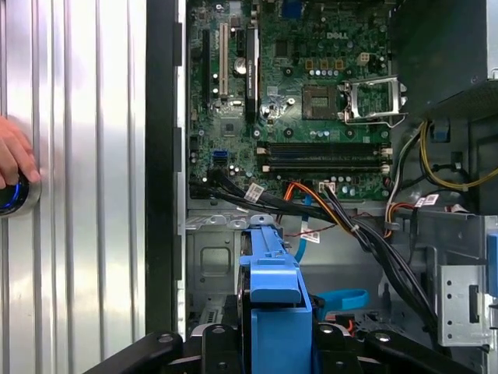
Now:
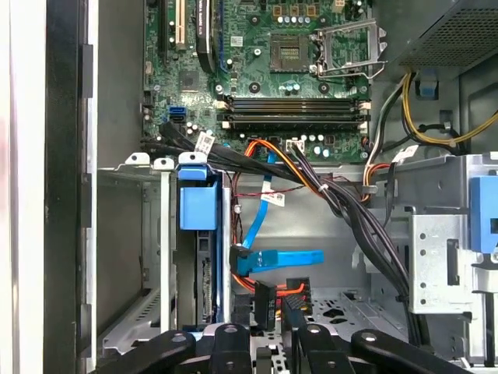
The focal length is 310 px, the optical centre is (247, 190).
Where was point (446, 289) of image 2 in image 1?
[468, 326]
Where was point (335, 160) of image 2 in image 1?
[360, 198]
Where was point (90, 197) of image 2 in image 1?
[180, 254]
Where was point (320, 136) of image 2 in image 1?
[347, 178]
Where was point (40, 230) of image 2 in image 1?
[92, 259]
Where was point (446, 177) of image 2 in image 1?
[466, 230]
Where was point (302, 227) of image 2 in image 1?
[330, 256]
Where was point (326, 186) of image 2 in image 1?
[357, 227]
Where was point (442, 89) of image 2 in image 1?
[453, 132]
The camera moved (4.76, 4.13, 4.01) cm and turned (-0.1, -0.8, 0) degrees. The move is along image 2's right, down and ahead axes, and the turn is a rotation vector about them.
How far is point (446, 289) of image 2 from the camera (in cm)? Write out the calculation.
Match in image 1: (468, 326)
Lens distortion: small
Corrected for the turn = (468, 326) rotated by (0.1, 0.8, 0) degrees = (474, 327)
Parallax in y = 327 - 289 = 38 px
Pixels from centre = 327 - 190 = 137 px
Depth = (focal length * move down - pixels from centre * move ahead) / parallax = (310 * 4.13 - 137 * 4.01) / 38 = (1280.3 - 549.37) / 38 = 730.93 / 38 = 19.2 cm
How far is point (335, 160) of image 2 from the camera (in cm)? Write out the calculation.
Match in image 1: (360, 198)
Lens distortion: small
Corrected for the turn = (360, 198) rotated by (0.1, 0.8, 0) degrees = (365, 197)
Parallax in y = 197 - 160 = 37 px
Pixels from centre = 197 - 190 = 7 px
Depth = (focal length * move down - pixels from centre * move ahead) / parallax = (310 * 4.13 - 7 * 4.01) / 37 = (1280.3 - 28.07) / 37 = 1252.23 / 37 = 33.8 cm
